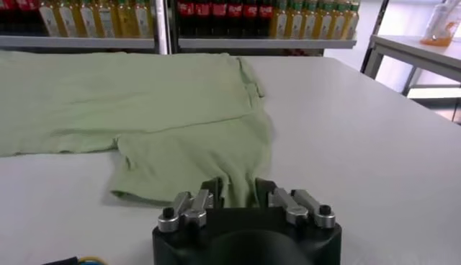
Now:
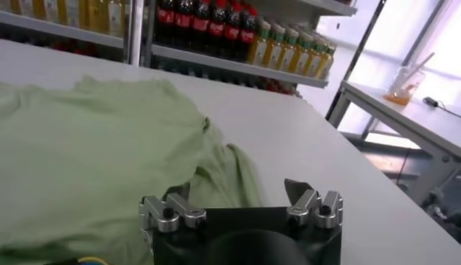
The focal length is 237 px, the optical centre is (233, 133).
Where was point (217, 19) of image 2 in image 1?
[234, 1]
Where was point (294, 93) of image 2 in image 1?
[321, 57]
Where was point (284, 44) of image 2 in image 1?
[304, 11]
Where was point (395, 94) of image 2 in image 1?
[434, 37]
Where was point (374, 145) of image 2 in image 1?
[419, 101]
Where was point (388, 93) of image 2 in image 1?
[425, 37]
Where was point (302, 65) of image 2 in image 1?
[326, 29]
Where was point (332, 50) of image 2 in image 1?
[356, 6]
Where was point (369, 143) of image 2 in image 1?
[412, 99]
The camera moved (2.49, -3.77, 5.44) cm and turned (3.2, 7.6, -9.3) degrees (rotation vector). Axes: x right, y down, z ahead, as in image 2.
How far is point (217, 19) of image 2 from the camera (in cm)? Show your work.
Same point in image 1: (234, 1)
Lens distortion: small
Without the rotation = (234, 1) rotated by (-3.2, -7.6, 9.3) degrees = (223, 17)
Parallax in x = 223 − 217 = 6 px, too small to triangulate
Estimated depth ≈ 102.1 cm
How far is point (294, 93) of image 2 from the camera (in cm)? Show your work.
Same point in image 1: (321, 57)
Lens distortion: small
Without the rotation = (321, 57) rotated by (-3.2, -7.6, 9.3) degrees = (295, 86)
Parallax in y = 86 − 93 = -7 px, too small to triangulate
Estimated depth ≈ 141.7 cm
